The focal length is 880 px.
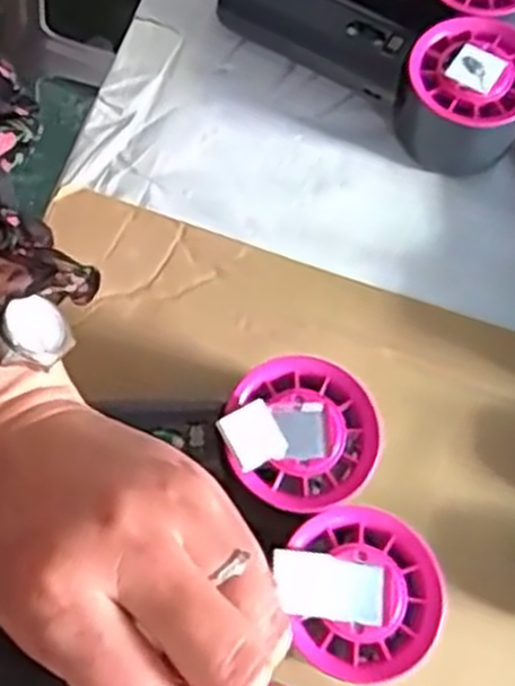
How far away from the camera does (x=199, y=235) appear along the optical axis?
0.41m

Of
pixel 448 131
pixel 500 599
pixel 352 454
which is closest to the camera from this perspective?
pixel 352 454

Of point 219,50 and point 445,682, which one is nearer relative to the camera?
point 445,682

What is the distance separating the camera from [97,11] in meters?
1.47

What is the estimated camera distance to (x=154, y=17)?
44.5 centimetres

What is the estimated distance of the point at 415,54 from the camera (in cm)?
39.7

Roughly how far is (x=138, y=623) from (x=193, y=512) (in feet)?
0.12

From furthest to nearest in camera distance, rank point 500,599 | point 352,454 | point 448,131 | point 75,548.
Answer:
point 448,131 > point 500,599 > point 352,454 > point 75,548

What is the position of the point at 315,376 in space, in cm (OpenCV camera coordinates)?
(2.1, 1.2, 34.5)

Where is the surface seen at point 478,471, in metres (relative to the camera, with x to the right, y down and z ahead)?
(0.093, 0.053, 0.399)

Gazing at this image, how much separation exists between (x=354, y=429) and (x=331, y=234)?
0.11 metres

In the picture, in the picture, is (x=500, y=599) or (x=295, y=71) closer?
(x=500, y=599)

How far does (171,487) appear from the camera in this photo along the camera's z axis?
10.81 inches

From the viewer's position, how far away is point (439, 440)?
0.40m

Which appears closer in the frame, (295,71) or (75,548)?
(75,548)

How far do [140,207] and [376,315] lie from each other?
0.12 metres

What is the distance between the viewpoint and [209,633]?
0.25m

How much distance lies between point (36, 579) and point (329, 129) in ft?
0.91

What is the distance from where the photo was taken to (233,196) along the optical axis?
1.382 ft

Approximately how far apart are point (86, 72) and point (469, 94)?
2.800ft

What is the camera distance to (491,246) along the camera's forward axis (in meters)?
0.43

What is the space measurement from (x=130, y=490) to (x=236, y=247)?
17.3 centimetres

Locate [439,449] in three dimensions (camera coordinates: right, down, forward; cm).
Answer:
(7.7, 4.4, 39.9)
